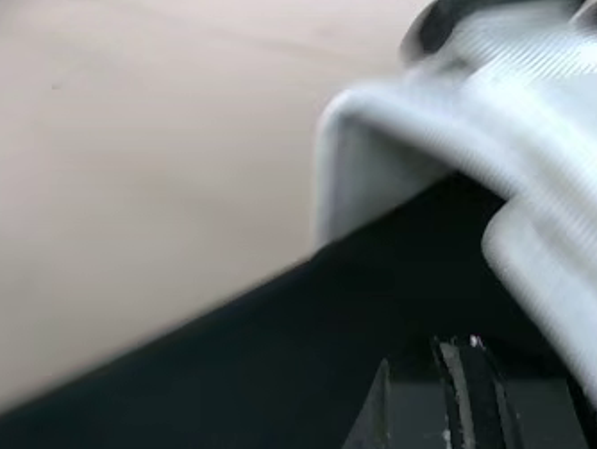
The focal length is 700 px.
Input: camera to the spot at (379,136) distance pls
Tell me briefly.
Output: The camera is 4.5 inches from the spot at (379,136).
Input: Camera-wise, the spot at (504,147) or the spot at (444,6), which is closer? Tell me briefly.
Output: The spot at (504,147), I think.
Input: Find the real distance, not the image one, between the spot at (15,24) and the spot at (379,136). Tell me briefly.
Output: 8.5 inches
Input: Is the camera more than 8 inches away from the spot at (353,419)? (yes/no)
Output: No.
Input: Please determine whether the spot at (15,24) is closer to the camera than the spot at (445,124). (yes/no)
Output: No.
